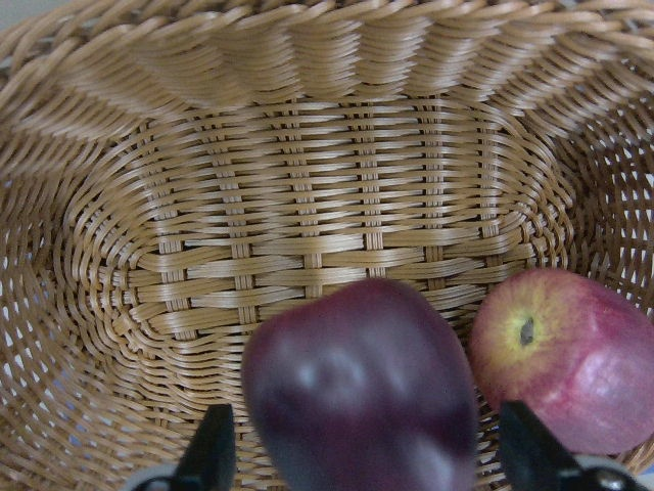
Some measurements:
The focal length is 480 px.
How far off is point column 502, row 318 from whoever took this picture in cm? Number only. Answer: 20.4
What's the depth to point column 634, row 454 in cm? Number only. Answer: 21.1
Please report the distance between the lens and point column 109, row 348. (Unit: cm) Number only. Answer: 24.1
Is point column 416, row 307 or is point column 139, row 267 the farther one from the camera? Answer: point column 139, row 267
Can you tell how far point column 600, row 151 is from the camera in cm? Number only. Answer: 22.2
